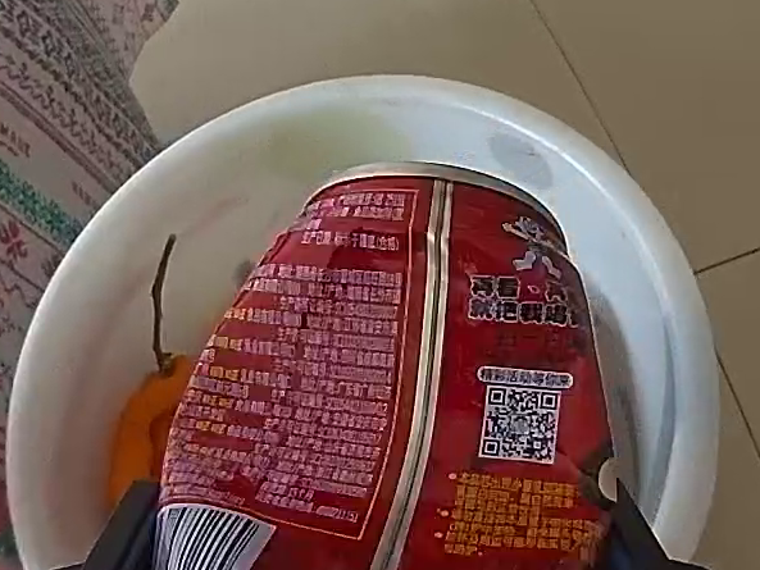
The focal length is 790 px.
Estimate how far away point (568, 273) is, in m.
0.116
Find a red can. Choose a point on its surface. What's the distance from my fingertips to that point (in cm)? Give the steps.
Where the fingertips would meet: at (385, 510), depth ≈ 12.9 cm
Red can: at (383, 480), depth ≈ 9.8 cm
Forward = object depth − fingertip depth = 9.8 − 12.9 = -3.1 cm
Right of the fingertips ≈ 0.0 cm
Down from the fingertips ≈ -1.3 cm
Straight-line distance = √(forward² + right² + down²) = √((-3.1)² + 0.0² + (-1.3)²) = 3.4 cm
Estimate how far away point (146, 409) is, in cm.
23.8
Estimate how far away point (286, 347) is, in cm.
10.9
